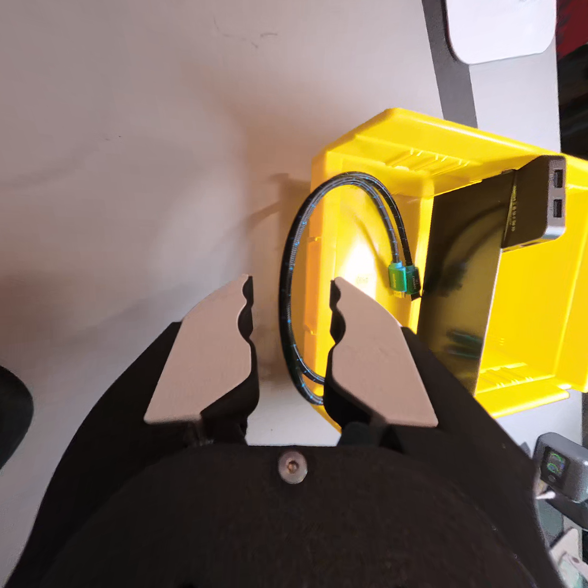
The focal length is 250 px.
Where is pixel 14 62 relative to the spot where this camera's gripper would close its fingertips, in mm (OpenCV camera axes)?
(-173, -136, 9)

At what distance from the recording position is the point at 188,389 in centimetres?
6.8

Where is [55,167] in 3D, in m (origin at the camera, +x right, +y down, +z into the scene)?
(-0.163, -0.086, 0.168)

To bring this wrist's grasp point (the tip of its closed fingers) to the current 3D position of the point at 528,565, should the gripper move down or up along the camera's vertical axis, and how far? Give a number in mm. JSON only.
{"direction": "down", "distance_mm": 54}

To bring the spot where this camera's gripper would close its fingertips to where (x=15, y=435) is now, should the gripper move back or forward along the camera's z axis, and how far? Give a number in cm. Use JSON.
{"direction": "forward", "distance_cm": 3.1}

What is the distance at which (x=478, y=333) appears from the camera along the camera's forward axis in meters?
0.22

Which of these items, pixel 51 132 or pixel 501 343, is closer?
pixel 51 132

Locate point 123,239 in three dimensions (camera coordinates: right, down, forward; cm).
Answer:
(-13.0, -4.2, 18.8)

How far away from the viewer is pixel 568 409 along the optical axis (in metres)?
0.44

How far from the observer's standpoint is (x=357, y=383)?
71 mm

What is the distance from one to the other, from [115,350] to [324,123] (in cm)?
26.4

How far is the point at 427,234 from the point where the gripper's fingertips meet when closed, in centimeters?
21.1

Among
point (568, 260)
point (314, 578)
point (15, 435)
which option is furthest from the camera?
point (568, 260)

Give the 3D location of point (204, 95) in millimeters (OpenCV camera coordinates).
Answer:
(-69, -153, 190)

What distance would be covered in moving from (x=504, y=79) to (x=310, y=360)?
38.5cm

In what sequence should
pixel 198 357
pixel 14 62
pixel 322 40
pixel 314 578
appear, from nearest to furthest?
1. pixel 314 578
2. pixel 198 357
3. pixel 14 62
4. pixel 322 40

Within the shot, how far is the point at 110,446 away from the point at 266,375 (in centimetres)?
19.6

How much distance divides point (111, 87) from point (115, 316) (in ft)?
0.54

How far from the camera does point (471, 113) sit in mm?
276

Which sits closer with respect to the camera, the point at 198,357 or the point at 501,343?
the point at 198,357

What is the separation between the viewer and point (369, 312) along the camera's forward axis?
0.328 ft

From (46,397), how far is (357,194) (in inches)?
12.30

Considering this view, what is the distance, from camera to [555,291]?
0.27 metres

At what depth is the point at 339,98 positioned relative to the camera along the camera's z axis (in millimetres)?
225

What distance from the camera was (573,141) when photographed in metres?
1.38

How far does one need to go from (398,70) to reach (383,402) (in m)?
0.31

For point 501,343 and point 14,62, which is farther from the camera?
point 501,343
